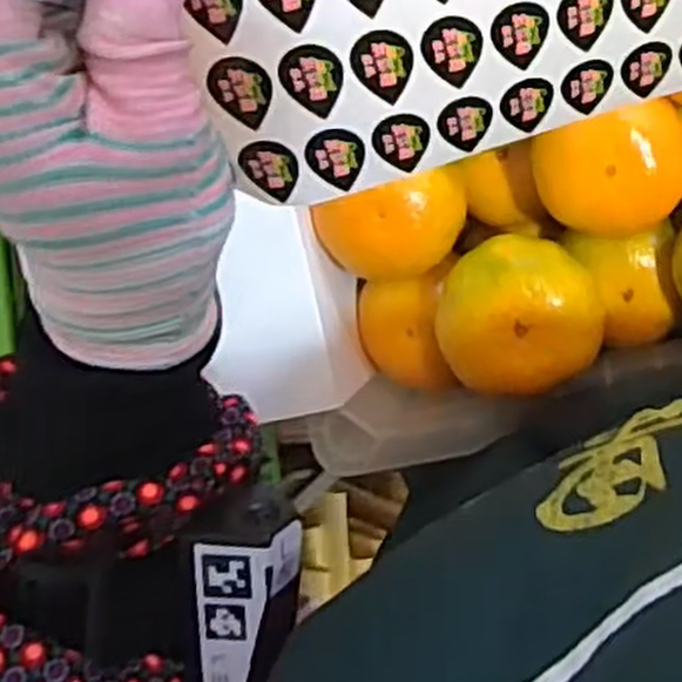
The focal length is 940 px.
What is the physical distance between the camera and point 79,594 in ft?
1.063

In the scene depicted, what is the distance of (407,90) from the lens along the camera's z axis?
266 millimetres

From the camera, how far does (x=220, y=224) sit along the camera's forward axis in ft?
0.900

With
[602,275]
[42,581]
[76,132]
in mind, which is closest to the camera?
[76,132]

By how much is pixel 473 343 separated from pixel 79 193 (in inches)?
7.46

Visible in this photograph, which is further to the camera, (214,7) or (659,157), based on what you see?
(659,157)

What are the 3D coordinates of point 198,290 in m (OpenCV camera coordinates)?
(-0.040, -0.016, 0.287)

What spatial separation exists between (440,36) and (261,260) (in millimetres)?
178

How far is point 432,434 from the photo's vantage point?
420 millimetres

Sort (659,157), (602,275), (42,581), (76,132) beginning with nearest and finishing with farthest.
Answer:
1. (76,132)
2. (42,581)
3. (659,157)
4. (602,275)

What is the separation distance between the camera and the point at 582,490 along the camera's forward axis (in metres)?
0.250

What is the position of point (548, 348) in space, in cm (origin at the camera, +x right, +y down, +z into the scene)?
(8.6, 0.3, 38.8)

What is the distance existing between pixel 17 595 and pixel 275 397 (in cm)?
13.0

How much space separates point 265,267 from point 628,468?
211 millimetres

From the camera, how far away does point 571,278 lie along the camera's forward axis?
0.385 metres

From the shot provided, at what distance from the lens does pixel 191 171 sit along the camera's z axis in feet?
0.835

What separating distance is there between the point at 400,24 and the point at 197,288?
97 mm

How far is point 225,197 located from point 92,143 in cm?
3.9

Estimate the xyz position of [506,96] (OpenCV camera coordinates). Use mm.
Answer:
(49, -74, 273)

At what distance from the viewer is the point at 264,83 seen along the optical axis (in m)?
0.265

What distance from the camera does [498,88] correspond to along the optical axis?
0.269 meters

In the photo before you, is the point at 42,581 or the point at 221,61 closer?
the point at 221,61
